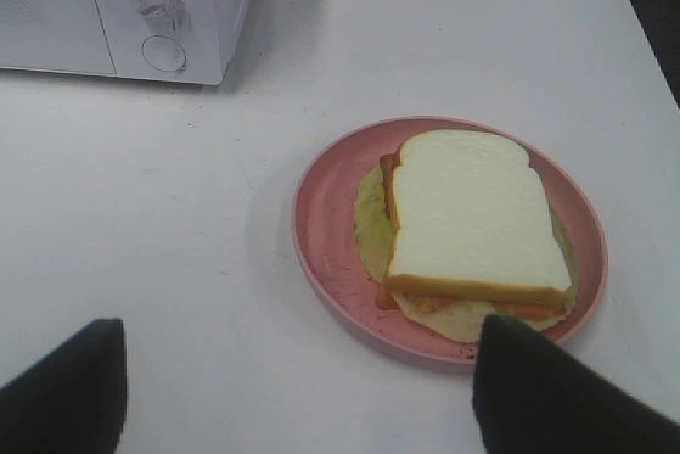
Looking through the wrist camera, on which side of the gripper would you not find the sandwich: left or right? Answer in JSON.
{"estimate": "left"}

In a 180-degree rotated copy of this photo, is the gripper to the left of the sandwich? Answer in JSON.
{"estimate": "no"}

